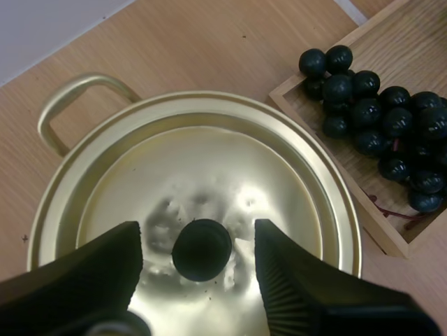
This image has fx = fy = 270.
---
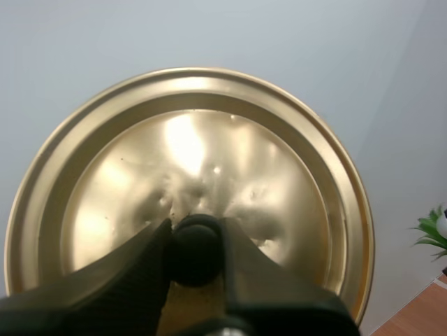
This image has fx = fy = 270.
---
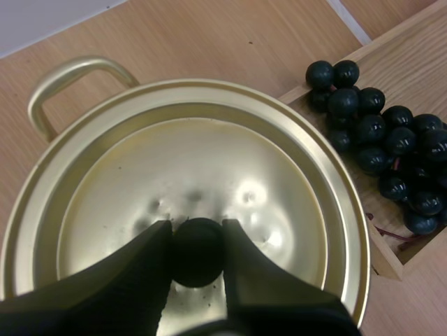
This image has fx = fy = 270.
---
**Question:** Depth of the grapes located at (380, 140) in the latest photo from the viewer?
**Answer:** 19 cm.

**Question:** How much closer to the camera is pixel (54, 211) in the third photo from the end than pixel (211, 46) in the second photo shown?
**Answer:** 23 cm.

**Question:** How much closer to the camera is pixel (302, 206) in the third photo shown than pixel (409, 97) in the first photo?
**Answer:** 5 cm.

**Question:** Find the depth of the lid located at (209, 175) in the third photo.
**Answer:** 14 cm.

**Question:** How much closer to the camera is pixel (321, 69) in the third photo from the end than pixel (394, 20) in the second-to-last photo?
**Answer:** 27 cm.

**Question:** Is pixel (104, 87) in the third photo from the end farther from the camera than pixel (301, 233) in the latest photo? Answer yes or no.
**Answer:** Yes.

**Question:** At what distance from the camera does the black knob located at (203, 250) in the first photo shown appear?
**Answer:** 12 cm.

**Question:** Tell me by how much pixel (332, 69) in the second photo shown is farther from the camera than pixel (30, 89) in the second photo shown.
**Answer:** 14 cm.

